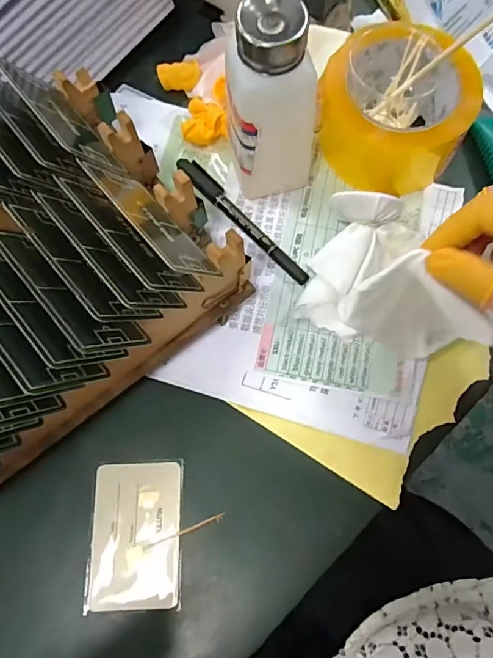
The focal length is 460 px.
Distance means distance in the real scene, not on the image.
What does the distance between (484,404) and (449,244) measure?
0.927m

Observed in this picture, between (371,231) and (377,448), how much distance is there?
0.150 m

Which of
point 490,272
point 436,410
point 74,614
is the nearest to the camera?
point 490,272

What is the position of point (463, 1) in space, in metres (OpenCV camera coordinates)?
(0.183, -0.274, 0.387)

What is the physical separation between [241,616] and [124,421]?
142 millimetres

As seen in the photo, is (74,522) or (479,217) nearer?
(479,217)

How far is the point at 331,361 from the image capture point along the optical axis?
319mm

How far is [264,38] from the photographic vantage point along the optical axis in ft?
0.848

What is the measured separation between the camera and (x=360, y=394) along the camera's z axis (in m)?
0.308

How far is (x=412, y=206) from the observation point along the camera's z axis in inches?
14.06

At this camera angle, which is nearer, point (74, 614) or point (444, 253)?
point (444, 253)

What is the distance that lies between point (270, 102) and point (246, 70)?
0.023 meters

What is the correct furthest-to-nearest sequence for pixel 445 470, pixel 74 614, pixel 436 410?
pixel 445 470, pixel 436 410, pixel 74 614

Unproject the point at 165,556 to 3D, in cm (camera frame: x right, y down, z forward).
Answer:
(-5.0, 14.3, 28.3)

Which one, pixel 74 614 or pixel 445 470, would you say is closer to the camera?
pixel 74 614

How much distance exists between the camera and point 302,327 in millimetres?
327

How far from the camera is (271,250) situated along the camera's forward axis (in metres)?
0.338

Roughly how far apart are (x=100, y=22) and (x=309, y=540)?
1.319ft

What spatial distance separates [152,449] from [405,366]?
0.181 metres

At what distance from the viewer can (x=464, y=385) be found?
0.310 meters

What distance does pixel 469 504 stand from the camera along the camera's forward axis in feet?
3.270

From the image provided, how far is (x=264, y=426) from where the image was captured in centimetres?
30.5

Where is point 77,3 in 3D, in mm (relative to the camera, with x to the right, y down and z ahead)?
(-120, -231, 344)
